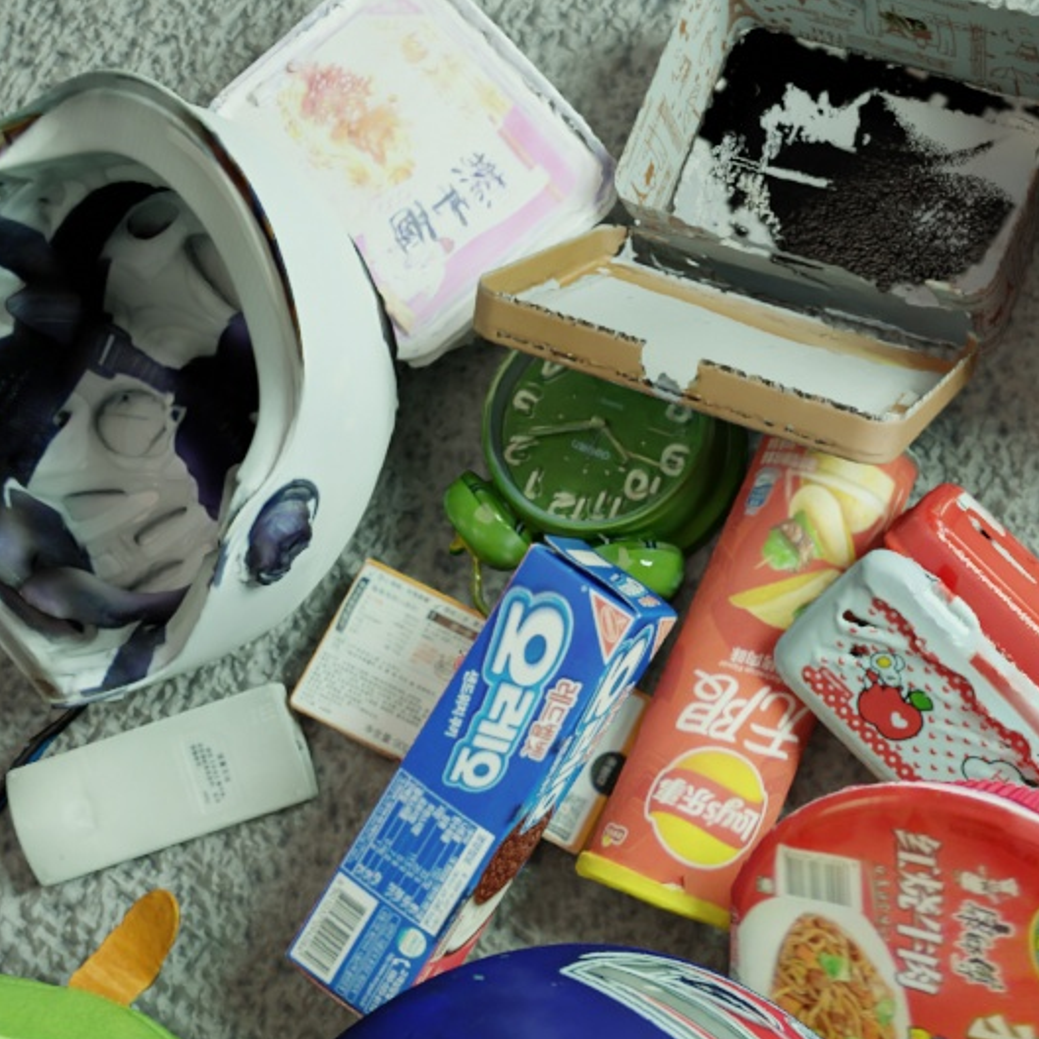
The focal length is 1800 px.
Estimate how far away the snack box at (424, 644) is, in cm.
79.4
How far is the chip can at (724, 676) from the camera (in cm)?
75.4
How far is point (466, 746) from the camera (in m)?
0.711
